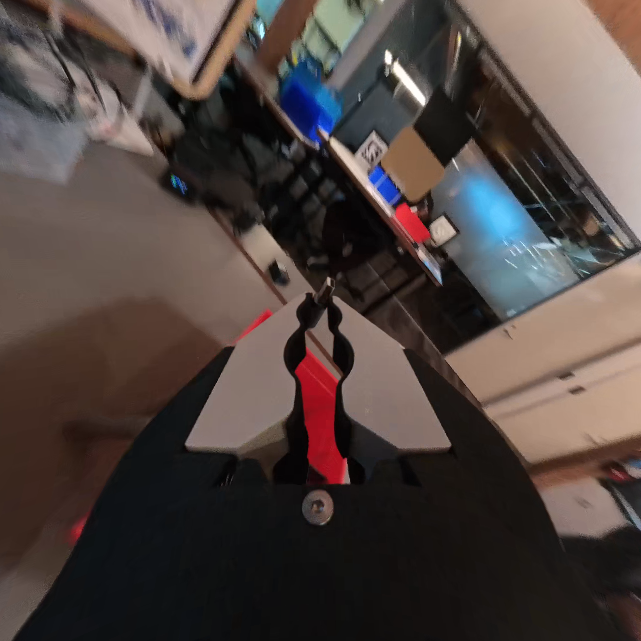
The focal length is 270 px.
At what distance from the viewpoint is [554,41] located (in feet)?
8.575

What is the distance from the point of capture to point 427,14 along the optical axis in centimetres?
297.7

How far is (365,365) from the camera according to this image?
0.088 metres

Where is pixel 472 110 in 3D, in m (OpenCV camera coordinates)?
(1.804, -2.492, 3.184)

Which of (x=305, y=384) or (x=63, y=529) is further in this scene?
(x=305, y=384)

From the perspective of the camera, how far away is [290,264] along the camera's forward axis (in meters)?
0.784

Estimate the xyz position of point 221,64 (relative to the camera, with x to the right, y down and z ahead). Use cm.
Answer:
(-19.2, -49.6, 52.1)

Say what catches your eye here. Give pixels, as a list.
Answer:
- USB cable plug (326, 289)

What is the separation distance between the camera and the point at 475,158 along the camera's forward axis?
3.228 meters

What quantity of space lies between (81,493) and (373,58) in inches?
178.35

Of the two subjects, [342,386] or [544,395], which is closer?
[342,386]

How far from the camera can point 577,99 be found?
269.1 cm

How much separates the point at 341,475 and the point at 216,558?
342 millimetres

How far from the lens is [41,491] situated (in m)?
0.233

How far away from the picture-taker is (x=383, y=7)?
3.008 metres

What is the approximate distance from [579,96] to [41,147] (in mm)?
4249

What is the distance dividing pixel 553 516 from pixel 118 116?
5027mm

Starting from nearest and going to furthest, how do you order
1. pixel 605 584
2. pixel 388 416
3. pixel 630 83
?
pixel 388 416 → pixel 605 584 → pixel 630 83
